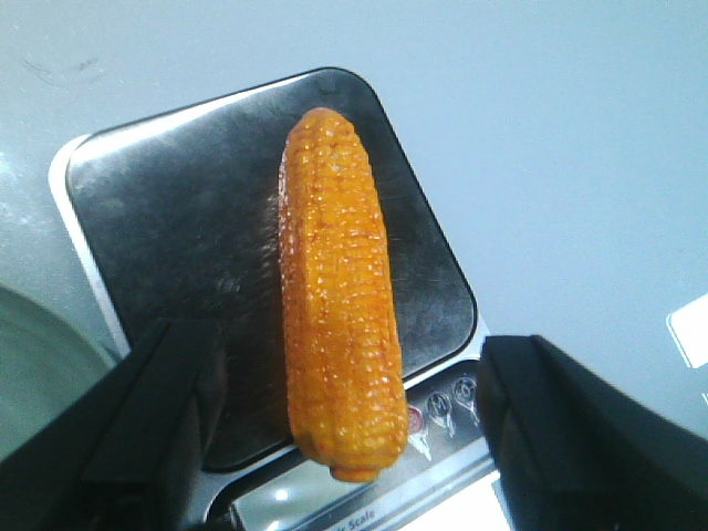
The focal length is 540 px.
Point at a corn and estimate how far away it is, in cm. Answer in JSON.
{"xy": [347, 408], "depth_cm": 17.4}
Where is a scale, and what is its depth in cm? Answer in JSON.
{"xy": [166, 198], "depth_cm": 21.4}
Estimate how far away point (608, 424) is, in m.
0.077
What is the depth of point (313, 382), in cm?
17.5
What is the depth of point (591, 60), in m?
0.339
